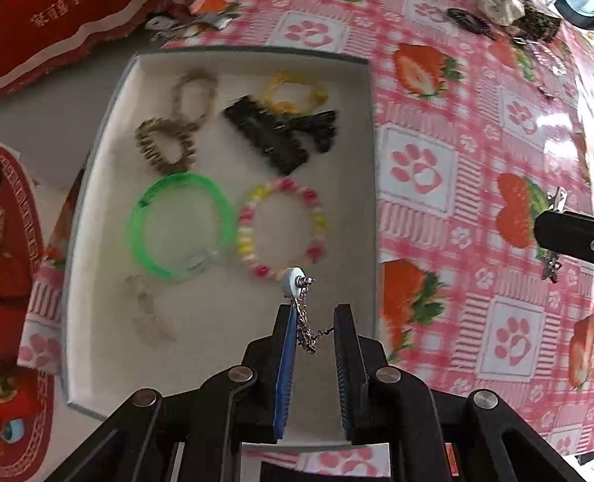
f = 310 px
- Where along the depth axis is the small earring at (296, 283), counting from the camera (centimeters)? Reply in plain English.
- The depth of the small earring at (296, 283) is 14 cm.
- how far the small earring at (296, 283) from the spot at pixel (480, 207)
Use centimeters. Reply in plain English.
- The distance separating the small earring at (296, 283) and the spot at pixel (480, 207) is roughly 20 cm.
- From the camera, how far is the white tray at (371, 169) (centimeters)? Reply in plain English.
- The estimated depth of the white tray at (371, 169) from the camera is 21 cm.
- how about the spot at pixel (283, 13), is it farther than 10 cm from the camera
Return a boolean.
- True
